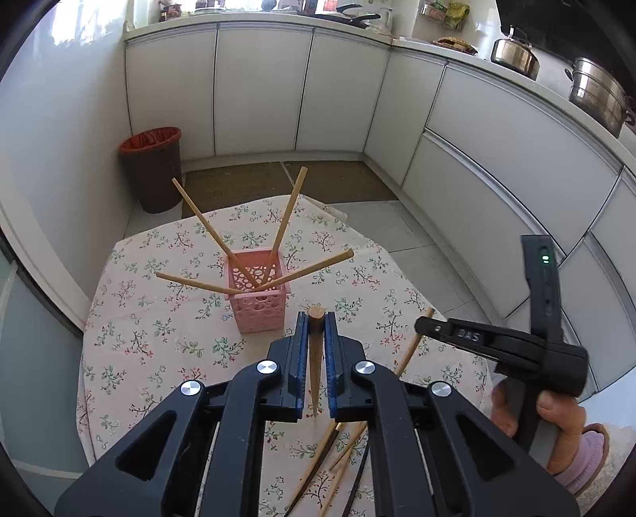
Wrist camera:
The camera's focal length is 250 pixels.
(1) So how far is the spot at pixel 288,81 from the spot at pixel 173,375 (inches)? Answer in a sentence.
Solution: It comes to 43.9 in.
(2) Which is closer to where the photo was taken from, the spot at pixel 201,166 or the spot at pixel 334,149? Answer in a sentence.
Solution: The spot at pixel 201,166 is the nearer one.
(3) Not the pixel distance, the real one: how far is the spot at pixel 303,213 from the spot at pixel 209,78 (inches)? Answer in a sentence.
Solution: It comes to 31.3 in.
